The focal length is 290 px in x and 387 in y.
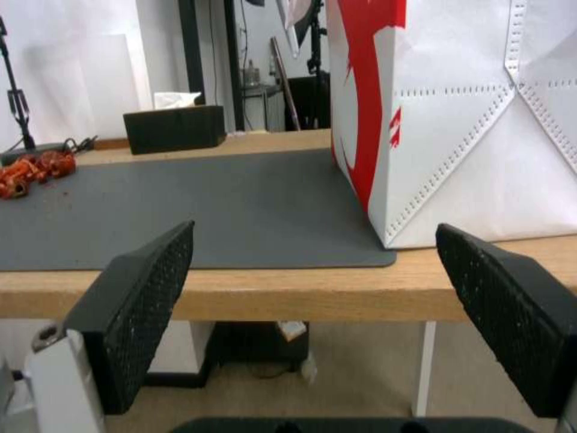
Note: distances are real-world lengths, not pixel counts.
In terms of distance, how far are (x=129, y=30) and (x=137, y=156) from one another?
31.0cm

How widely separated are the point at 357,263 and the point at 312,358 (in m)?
1.070

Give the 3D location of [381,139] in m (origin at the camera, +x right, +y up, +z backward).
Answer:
(0.074, 0.047, -0.234)

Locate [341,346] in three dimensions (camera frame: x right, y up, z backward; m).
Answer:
(0.230, -0.423, -1.283)

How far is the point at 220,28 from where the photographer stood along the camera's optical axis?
1.309 m

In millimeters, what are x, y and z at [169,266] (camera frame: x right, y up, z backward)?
(-41, -13, -100)

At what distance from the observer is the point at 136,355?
0.260ft

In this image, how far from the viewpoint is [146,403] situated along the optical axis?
1.118m

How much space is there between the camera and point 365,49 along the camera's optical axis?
24.7 cm

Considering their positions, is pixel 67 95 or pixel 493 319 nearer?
pixel 493 319

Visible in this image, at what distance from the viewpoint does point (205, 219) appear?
33.9cm

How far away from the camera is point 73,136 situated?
3.004 ft

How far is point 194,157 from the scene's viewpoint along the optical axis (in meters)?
0.643

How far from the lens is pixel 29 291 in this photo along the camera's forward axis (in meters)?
0.245

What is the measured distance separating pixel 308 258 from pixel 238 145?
53.2cm

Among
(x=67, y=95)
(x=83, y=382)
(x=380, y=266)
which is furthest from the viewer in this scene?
(x=67, y=95)

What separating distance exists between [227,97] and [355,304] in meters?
1.342

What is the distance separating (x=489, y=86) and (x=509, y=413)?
1.144 m

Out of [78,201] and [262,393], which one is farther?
[262,393]

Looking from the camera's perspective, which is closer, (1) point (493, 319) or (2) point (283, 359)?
(1) point (493, 319)

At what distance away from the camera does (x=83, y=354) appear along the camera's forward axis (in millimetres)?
66

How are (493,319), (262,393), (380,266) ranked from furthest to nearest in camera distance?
1. (262,393)
2. (380,266)
3. (493,319)

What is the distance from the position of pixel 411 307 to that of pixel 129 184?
18.36 inches
